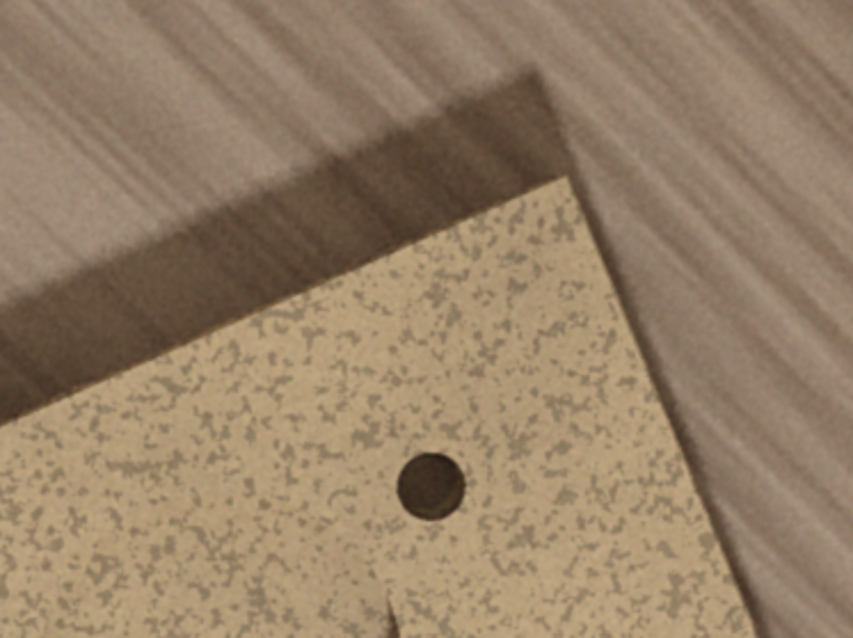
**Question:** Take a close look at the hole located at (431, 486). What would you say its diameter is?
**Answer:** 0.4 in.

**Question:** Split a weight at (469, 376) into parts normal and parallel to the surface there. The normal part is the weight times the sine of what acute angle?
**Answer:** 90°.

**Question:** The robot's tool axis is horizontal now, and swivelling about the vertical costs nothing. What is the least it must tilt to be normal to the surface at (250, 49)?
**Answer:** 90°.

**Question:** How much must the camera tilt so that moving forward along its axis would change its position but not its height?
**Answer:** 82°.

